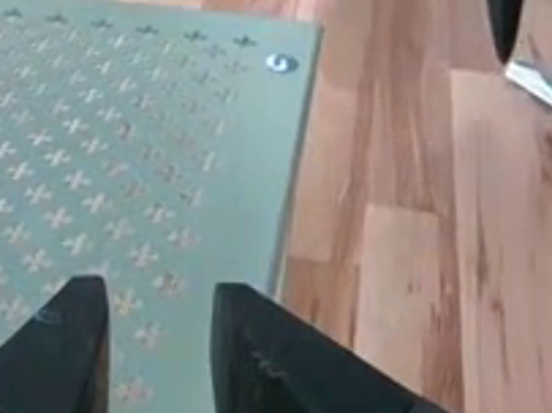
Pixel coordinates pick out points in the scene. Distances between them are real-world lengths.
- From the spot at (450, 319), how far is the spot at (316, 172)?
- 0.114 metres
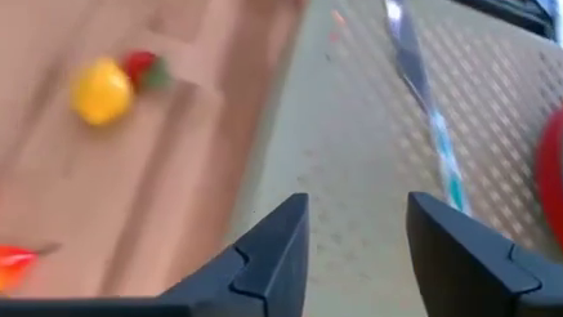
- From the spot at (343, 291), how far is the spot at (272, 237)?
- 0.137 metres
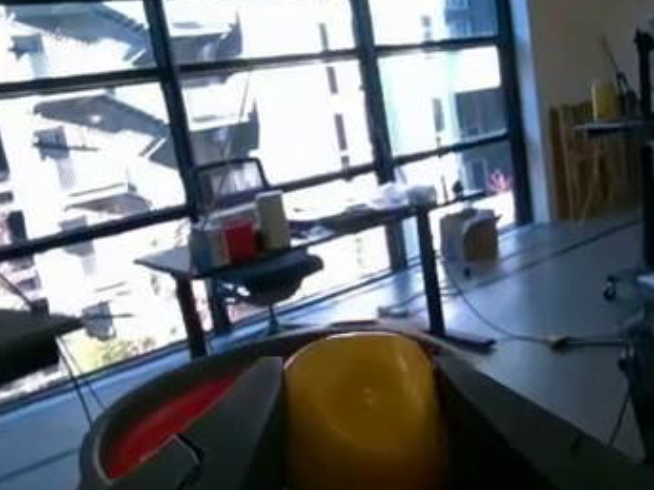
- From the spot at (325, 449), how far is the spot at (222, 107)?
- 3.919 metres
